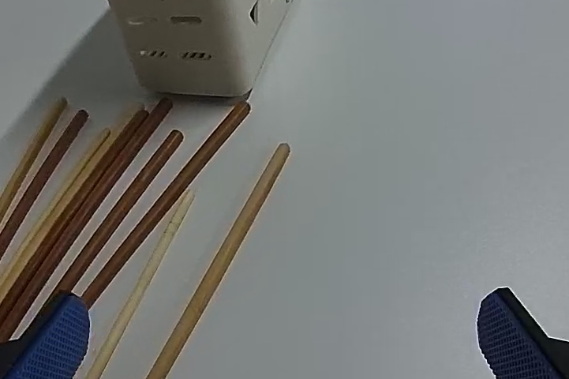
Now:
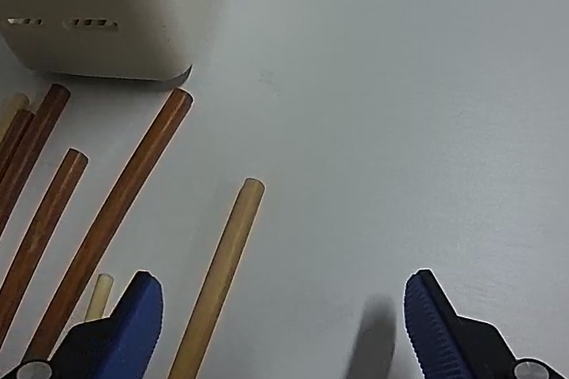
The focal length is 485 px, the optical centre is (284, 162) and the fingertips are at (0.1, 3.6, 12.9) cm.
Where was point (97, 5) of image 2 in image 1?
[201, 43]
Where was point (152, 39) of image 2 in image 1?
[230, 66]
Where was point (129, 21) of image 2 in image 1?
[218, 54]
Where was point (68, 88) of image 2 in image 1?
[171, 100]
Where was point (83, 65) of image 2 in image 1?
[182, 85]
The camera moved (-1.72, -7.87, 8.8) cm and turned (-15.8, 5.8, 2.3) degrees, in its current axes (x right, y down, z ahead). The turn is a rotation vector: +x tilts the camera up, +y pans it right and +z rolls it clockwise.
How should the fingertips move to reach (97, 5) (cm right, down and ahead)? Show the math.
Match in image 1: (201, 43)
Lens distortion: large, but it has little effect on this depth
Corrected for the turn = (201, 43) rotated by (15.8, -5.8, -2.3) degrees = (128, -114)
Parallax in y = -114 − 5 = -119 px
Pixels from centre = -114 − 162 = -276 px
Depth = (focal length × move down − pixels from centre × move ahead) ÷ parallax = (485 × (-7.87) − (-276) × 8.8) ÷ (-119) = (-3816.95 − (-2428.8)) ÷ (-119) = -1388.15 ÷ (-119) = 11.7 cm
Right of the camera ≈ -5.0 cm
Down from the camera ≈ -4.2 cm
From the fingertips = (right, down, depth) − fingertips = (-5.0, -4.2, 11.7) − (0.1, 3.6, 12.9) = (-5.1, -7.8, -1.2) cm
If I closed now, would that point be between the fingertips? no
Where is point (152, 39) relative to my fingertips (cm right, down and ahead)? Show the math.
Match in image 1: (230, 66)
Lens distortion: small
Corrected for the turn = (230, 66) rotated by (15.8, -5.8, -2.3) degrees = (164, -85)
Parallax in y = -85 − 39 = -124 px
Pixels from centre = -85 − 162 = -247 px
Depth = (focal length × move down − pixels from centre × move ahead) ÷ parallax = (485 × (-7.87) − (-247) × 8.8) ÷ (-124) = (-3816.95 − (-2173.6)) ÷ (-124) = -1643.35 ÷ (-124) = 13.3 cm
Right of the camera ≈ -3.8 cm
Down from the camera ≈ -3.5 cm
From the fingertips = (right, down, depth) − fingertips = (-3.8, -3.5, 13.3) − (0.1, 3.6, 12.9) = (-3.9, -7.1, 0.4) cm
If I closed now, would that point be between the fingertips? no
